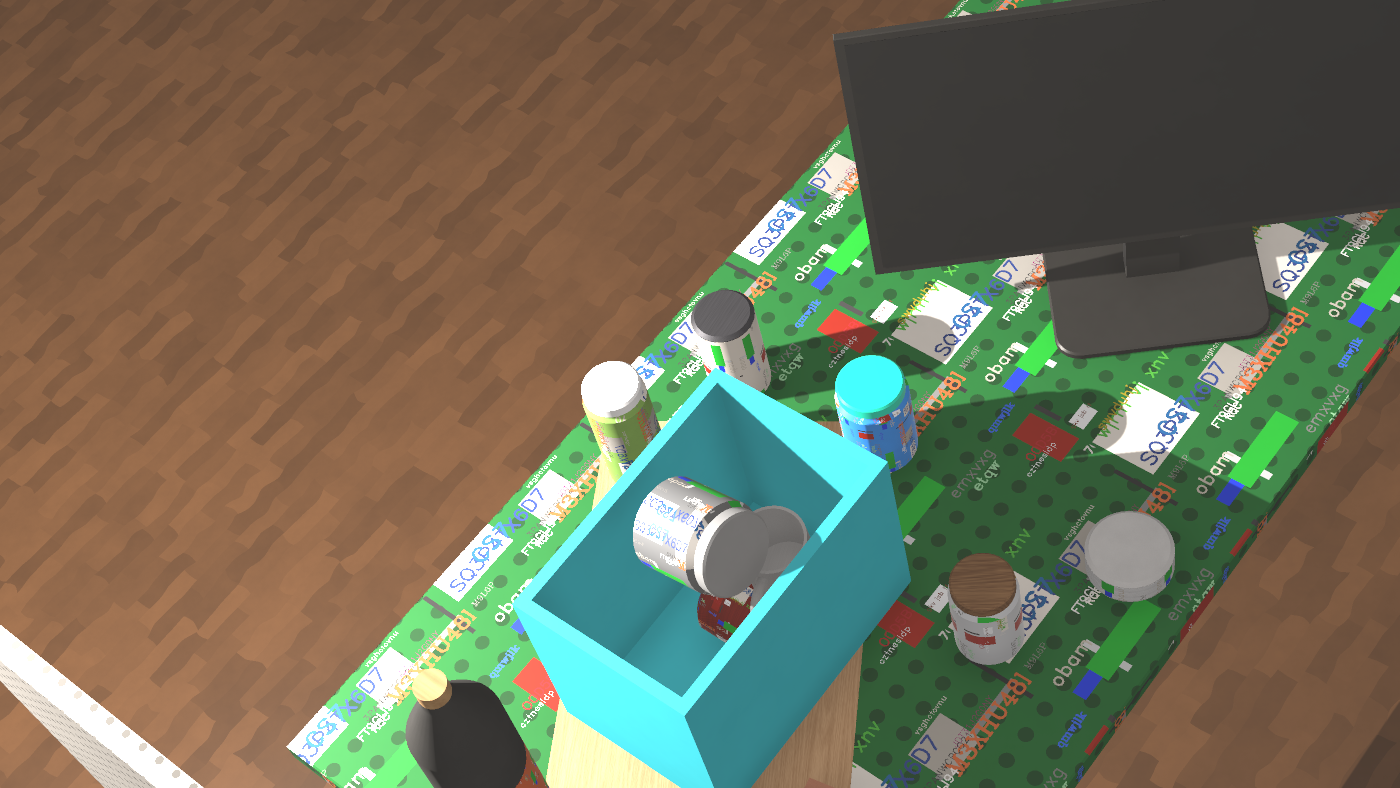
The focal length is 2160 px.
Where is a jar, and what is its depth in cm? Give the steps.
Location: (700, 537)
Endpoints: (640, 507), (761, 567)
Span in the image = √((761 − 640)² + (567 − 507)²) = 135 px
True span ≈ 12.2 cm
Distance = focal length × true span / span in the image = 2160 × 12.2 / 135 = 195.2 cm
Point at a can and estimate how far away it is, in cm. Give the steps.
Location: (1129, 556)
Endpoints: (1129, 511), (1129, 601)
Span in the image = 601 − 511 = 90 px
True span ≈ 8.9 cm
Distance = focal length × true span / span in the image = 2160 × 8.9 / 90 = 213.6 cm
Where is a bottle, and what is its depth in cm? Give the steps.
Location: (466, 736)
Endpoints: (420, 766), (508, 716)
Span in the image = √((508 − 420)² + (766 − 716)²) = 101 px
True span ≈ 8.5 cm
Distance = focal length × true span / span in the image = 2160 × 8.5 / 101 = 181.8 cm
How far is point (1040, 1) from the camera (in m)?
2.521
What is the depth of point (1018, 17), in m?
1.933
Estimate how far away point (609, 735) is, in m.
2.067
